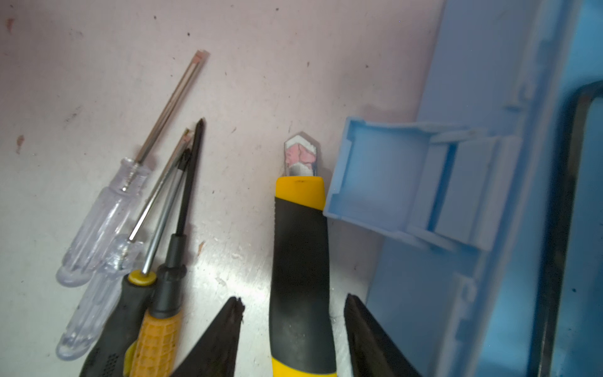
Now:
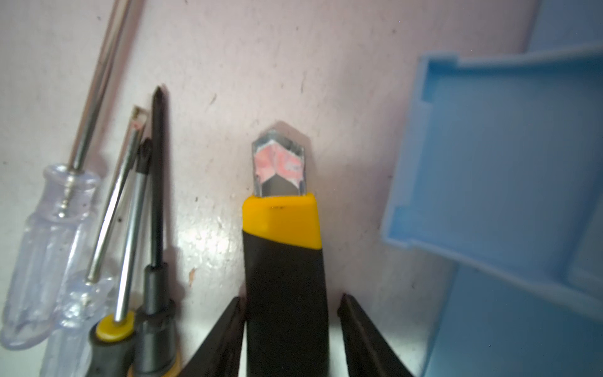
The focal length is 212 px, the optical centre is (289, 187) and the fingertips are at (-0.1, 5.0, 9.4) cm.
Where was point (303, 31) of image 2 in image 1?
[292, 98]
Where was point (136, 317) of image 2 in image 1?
[159, 270]
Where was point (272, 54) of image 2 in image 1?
[273, 108]
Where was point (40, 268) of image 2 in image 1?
[101, 226]
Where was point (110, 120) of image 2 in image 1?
[164, 135]
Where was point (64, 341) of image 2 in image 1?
[102, 284]
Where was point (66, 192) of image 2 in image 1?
[130, 175]
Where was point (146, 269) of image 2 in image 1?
[172, 236]
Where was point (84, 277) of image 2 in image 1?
[126, 238]
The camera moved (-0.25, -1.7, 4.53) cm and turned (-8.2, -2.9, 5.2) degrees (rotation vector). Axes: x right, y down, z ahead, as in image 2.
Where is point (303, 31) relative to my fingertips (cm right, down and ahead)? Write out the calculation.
In image 1: (292, 98)
Lens distortion: small
Corrected for the turn = (292, 98) rotated by (8.2, 2.9, -5.2) degrees = (293, 59)
Shift in y = 59 - 31 = 28 px
Pixels from centre = 59 - 187 = -128 px
Depth = (focal length * move down - pixels from centre * move ahead) / shift = (212 * (-1.7) - (-128) * 4.53) / 28 = (-360.4 - (-579.84)) / 28 = 219.44 / 28 = 7.8 cm
Right of the camera: about 0.5 cm
Down from the camera: about -5.4 cm
Offset = (right, down, depth) - fingertips = (0.5, -5.4, 7.8) - (-0.1, 5.0, 9.4) = (0.6, -10.4, -1.6) cm
If I closed now, would that point be between the fingertips? no
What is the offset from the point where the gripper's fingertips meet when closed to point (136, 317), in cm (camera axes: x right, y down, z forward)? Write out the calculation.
In image 1: (159, 270)
Lens distortion: small
Corrected for the turn = (159, 270) rotated by (8.2, 2.9, -5.2) degrees = (185, 245)
Shift in y = 245 - 317 = -72 px
Pixels from centre = 245 - 187 = 58 px
Depth = (focal length * move down - pixels from centre * move ahead) / shift = (212 * (-1.7) - 58 * 4.53) / (-72) = (-360.4 - 262.74) / (-72) = -623.14 / (-72) = 8.7 cm
Right of the camera: about -6.3 cm
Down from the camera: about 5.0 cm
Offset = (right, down, depth) - fingertips = (-6.3, 5.0, 8.7) - (-0.1, 5.0, 9.4) = (-6.2, 0.0, -0.7) cm
If I closed now, would that point be between the fingertips? no
